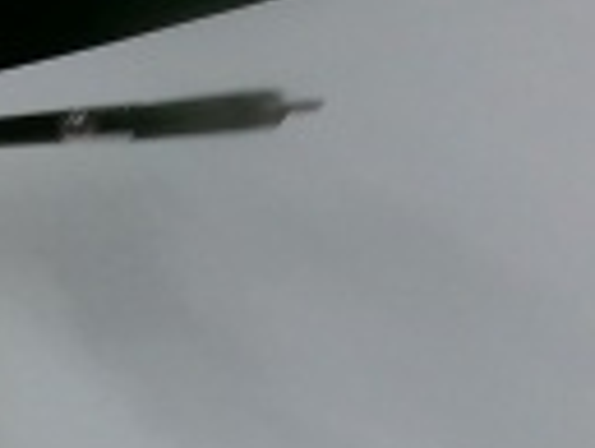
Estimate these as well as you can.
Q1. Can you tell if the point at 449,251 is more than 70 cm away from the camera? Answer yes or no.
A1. no

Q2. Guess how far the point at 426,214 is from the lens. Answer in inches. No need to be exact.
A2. approx. 15 in

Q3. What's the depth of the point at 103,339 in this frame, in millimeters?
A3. approx. 326 mm

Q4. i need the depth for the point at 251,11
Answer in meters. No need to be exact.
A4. approx. 0.59 m

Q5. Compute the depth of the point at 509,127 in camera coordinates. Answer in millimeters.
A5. approx. 433 mm

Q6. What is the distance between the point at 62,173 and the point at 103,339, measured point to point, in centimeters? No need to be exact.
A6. approx. 13 cm

